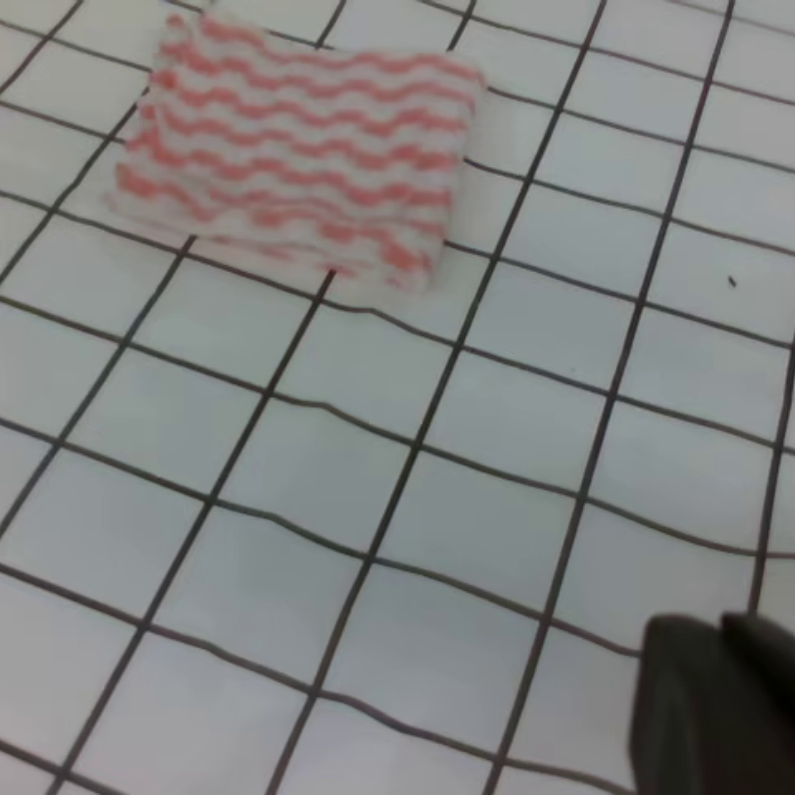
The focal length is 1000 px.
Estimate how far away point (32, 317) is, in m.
0.31
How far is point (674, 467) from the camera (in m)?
0.29
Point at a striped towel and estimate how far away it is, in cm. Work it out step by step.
Location: (274, 148)
Edges: (141, 98), (457, 181)
Span in pixels = √((457 - 141)² + (181 - 98)²) = 327 px
Real span ≈ 11.2 cm
Distance from the camera = focal length · real span / span in pixels = 1000 · 11.2 / 327 = 34.3 cm
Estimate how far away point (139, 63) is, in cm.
37.1
